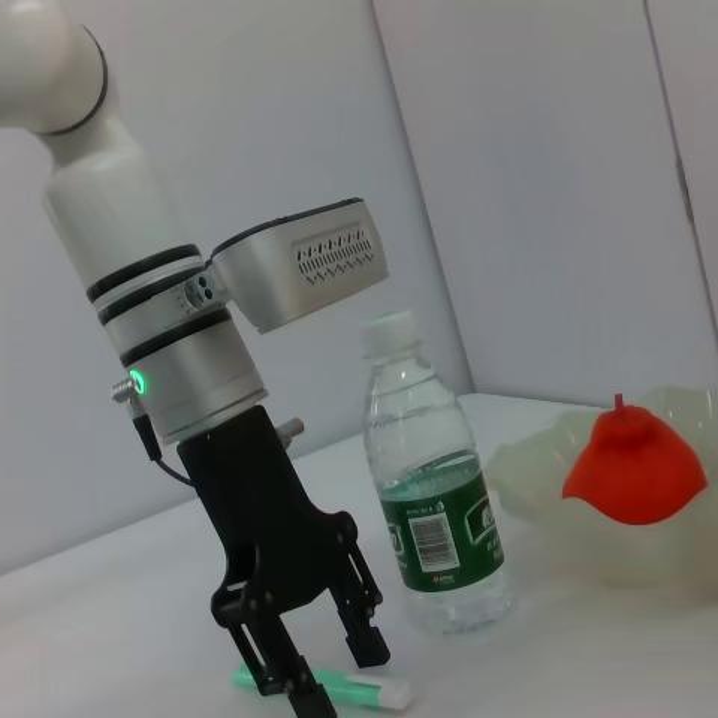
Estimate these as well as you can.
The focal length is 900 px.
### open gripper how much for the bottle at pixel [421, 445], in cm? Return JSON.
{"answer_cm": 6}

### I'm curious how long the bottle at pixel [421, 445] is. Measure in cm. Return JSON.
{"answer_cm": 18}

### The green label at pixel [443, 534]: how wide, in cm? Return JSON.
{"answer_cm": 6}

